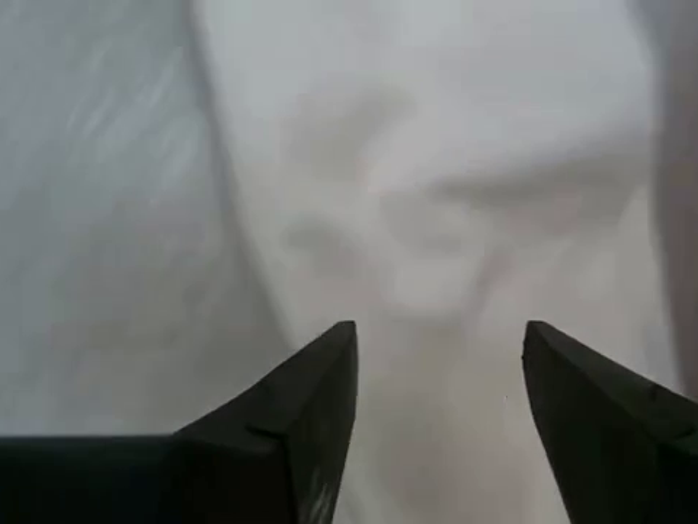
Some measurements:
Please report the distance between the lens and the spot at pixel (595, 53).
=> 7.1in
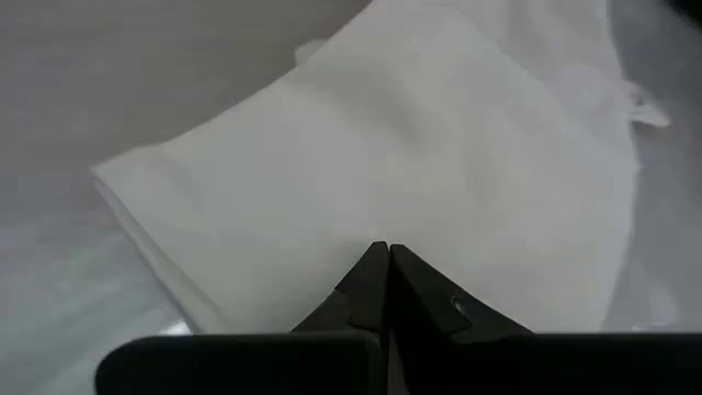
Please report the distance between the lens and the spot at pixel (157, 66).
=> 5.0in
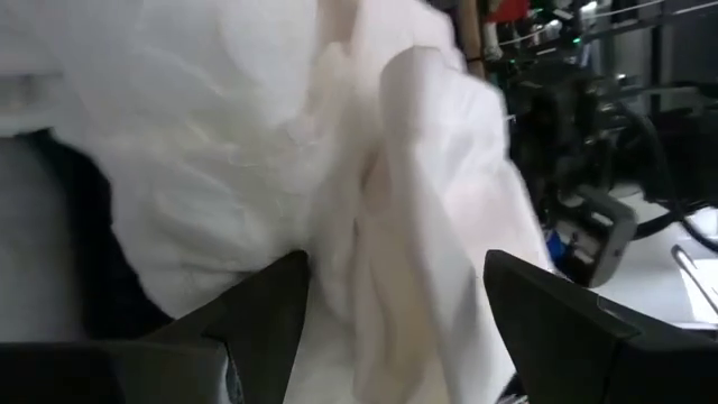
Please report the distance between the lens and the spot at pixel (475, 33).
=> 65.1in
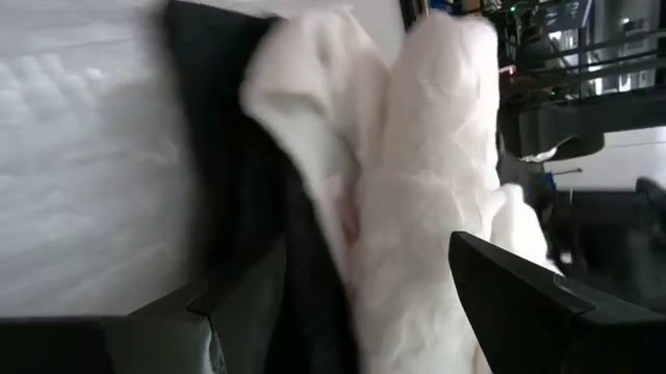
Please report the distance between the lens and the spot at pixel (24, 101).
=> 4.1in
